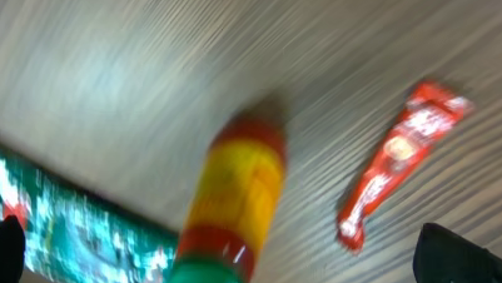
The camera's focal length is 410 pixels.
Suppose this photo were printed on window glass so it reads correctly from indoors. Seen from outdoors, is the bottle at pixel 224,236 to the left or right of the small red packet at pixel 436,108?
A) right B) left

A) right

Would moving the small red packet at pixel 436,108 a bit to the left, as the camera sees it, bring it sideways closer to the bottle at pixel 224,236?
A) yes B) no

A) yes

Going from the top of the image toward the bottom, which do you get to later: the bottle at pixel 224,236 or the small red packet at pixel 436,108?
A) the small red packet B) the bottle

B) the bottle

